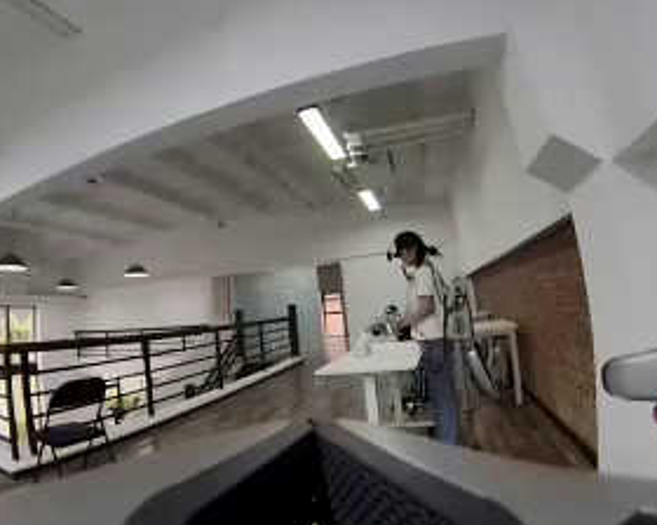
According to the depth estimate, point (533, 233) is 212 cm from the camera.
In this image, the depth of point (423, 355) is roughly 212 cm.
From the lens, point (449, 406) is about 204 cm away.
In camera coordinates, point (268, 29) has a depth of 145 cm.
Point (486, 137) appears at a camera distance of 274 cm.
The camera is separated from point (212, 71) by 151 cm.
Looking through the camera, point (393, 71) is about 139 cm away.
